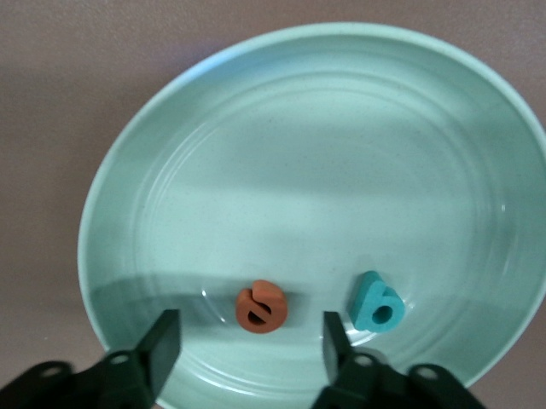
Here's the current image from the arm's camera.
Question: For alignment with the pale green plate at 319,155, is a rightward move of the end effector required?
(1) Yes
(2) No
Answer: (1)

